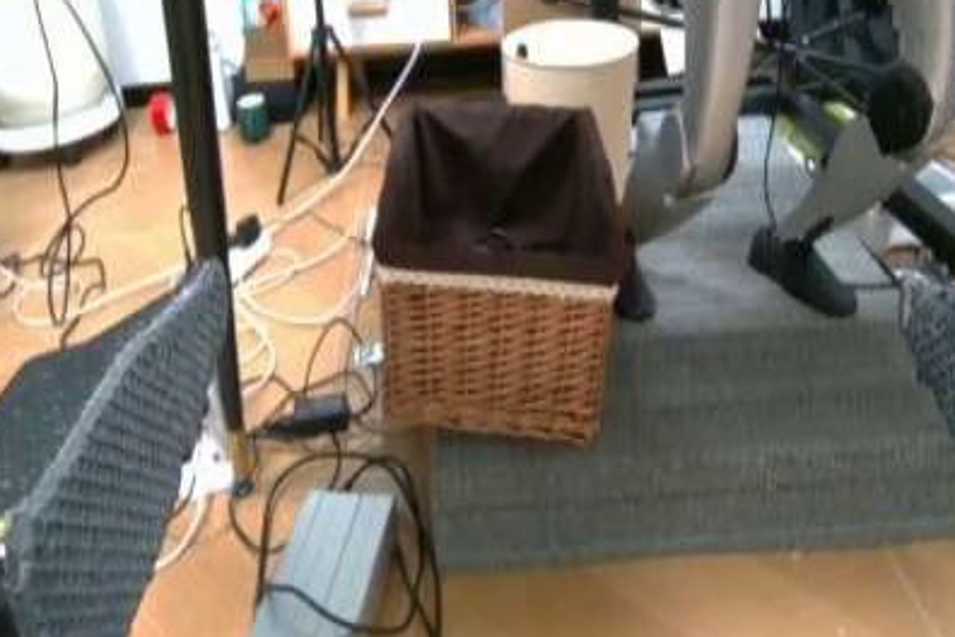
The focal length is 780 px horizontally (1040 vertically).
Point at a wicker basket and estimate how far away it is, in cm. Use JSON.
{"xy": [490, 353], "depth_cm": 102.0}
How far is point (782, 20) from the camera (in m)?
2.288
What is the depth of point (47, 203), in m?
2.099
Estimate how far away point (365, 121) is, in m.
2.343
